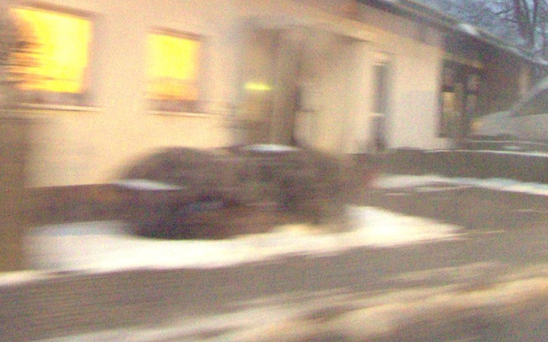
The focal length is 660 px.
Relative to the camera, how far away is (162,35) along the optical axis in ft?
30.9

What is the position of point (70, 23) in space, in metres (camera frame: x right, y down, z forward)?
(-2.60, -1.81, 8.08)

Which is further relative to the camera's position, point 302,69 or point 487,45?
point 487,45

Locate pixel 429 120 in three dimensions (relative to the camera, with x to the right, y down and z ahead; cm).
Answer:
(416, -134, 1848)

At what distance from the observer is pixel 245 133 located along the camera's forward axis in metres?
7.91

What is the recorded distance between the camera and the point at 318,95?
13014 mm

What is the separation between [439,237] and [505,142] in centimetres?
822

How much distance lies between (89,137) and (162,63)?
2.05m

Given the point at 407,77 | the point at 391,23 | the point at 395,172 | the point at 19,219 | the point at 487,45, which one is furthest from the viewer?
the point at 487,45

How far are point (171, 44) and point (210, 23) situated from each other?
0.72m

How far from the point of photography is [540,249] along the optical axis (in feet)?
25.4

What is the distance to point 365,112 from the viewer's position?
597 inches

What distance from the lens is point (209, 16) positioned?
10176 mm

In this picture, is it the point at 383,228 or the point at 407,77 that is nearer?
the point at 383,228

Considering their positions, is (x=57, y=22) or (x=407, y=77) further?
(x=407, y=77)

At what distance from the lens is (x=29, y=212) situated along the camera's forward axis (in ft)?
16.9

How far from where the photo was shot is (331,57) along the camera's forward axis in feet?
42.6

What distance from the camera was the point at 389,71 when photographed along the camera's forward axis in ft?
53.0

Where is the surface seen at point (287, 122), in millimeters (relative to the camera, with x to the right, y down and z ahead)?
(239, -893, 12610)

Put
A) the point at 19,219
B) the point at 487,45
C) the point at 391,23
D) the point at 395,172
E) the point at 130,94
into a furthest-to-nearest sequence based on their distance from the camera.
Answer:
the point at 487,45 > the point at 391,23 > the point at 395,172 > the point at 130,94 > the point at 19,219

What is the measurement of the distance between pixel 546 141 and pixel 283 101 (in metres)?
6.39

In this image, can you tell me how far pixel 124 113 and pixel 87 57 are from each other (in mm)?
945

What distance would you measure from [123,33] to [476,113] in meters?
12.7
